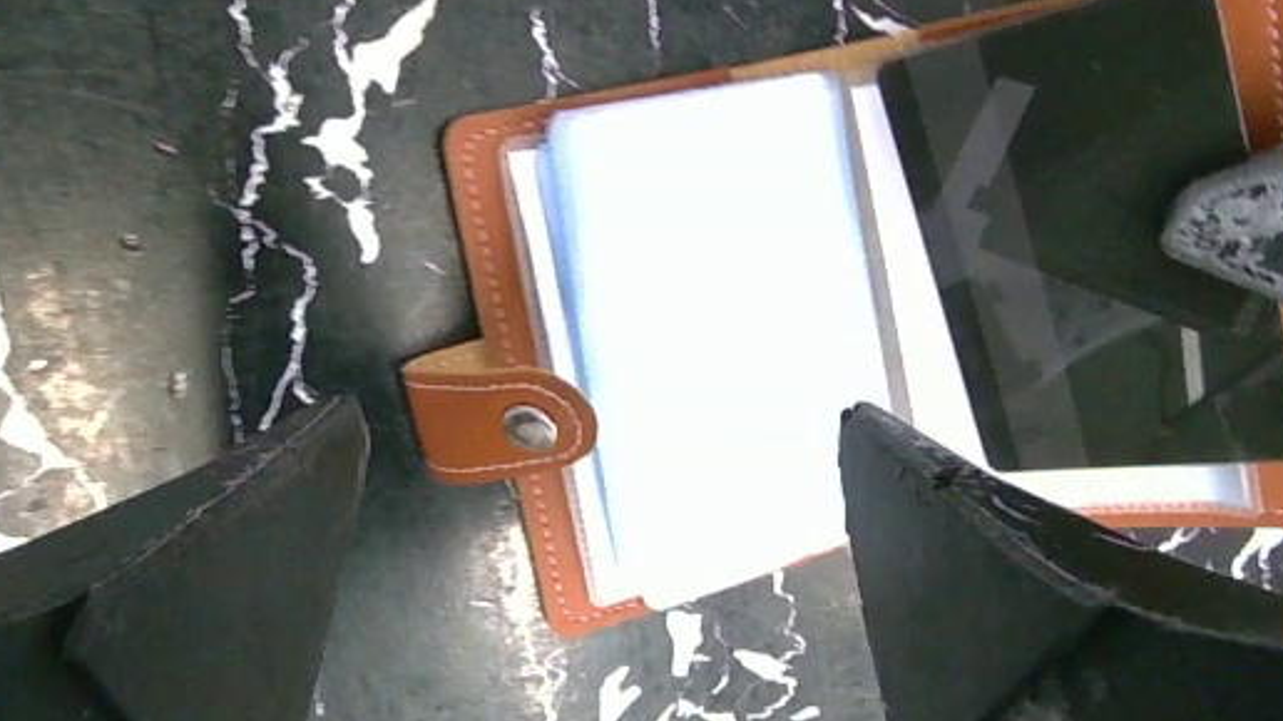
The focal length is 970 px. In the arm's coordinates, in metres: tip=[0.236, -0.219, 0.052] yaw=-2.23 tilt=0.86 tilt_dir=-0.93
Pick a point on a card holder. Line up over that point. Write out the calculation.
Card holder: at (496, 418)
Spot straight below the gripper: (579, 413)
Gap right in the picture ≈ -0.013 m
Gap up in the picture ≈ -0.001 m
Picture right, in the arm's axes = (cos(yaw), sin(yaw)) = (cos(-2.23), sin(-2.23)) = (-0.612, -0.790)
Picture up, in the arm's axes = (-sin(yaw), cos(yaw)) = (0.790, -0.612)
Move = gap right × picture right + gap up × picture up = -0.013 × (-0.612, -0.790) + (-0.001) × (0.790, -0.612) = (0.007, 0.011) m
New position = tip + move = (0.236, -0.219) + (0.007, 0.011) = (0.243, -0.208) m
Length of the move = √(0.007² + 0.011²) = 0.013 m
Lined up to begin with (within 0.02 m)? 0.013 < 0.02, so yes
